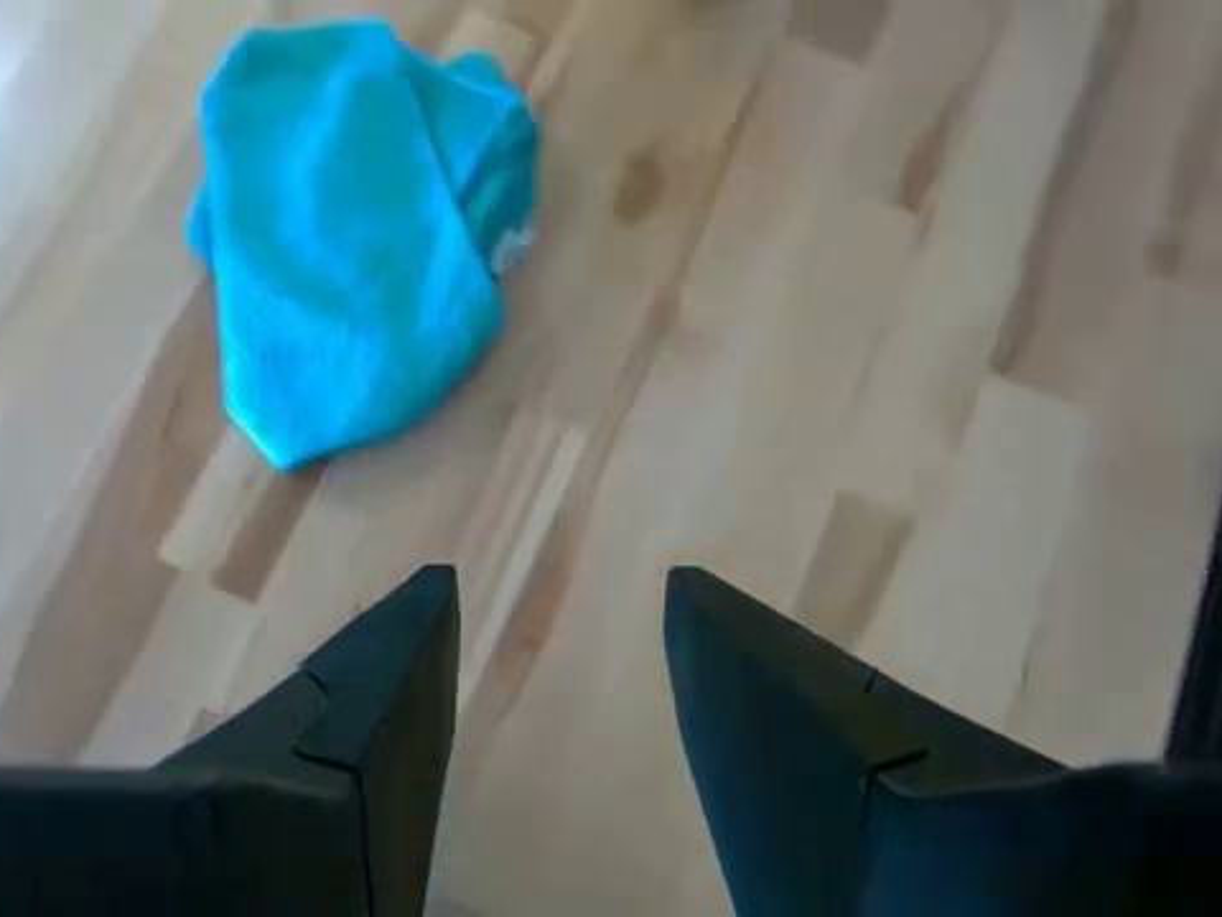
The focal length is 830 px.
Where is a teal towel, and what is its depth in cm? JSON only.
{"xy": [370, 143], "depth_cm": 33.3}
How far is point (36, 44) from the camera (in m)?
0.38
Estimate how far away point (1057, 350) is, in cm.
32.8
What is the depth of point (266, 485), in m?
0.32
